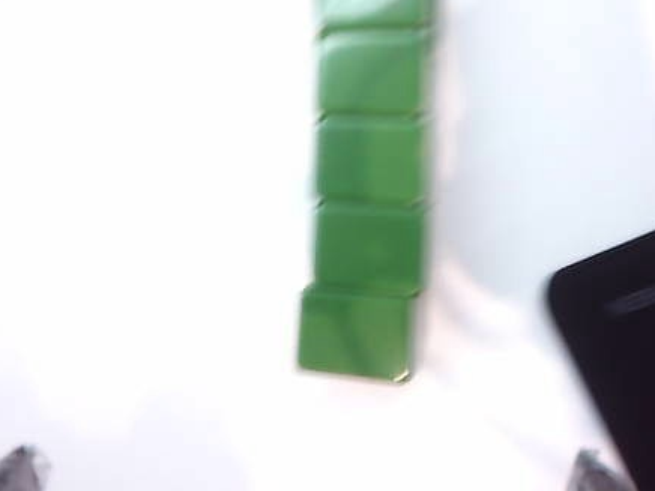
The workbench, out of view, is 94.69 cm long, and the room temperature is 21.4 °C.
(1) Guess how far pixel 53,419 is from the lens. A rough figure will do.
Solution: 33 cm
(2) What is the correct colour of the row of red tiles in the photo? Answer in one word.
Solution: Green
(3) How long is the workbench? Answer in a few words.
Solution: 94.69 cm
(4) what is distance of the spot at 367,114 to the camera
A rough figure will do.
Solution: 25 cm
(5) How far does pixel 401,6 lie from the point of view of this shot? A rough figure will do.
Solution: 25 cm
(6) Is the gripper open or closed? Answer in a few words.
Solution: It is open.
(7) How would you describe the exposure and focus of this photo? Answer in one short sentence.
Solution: The photo is overexposed and somewhat blurry.
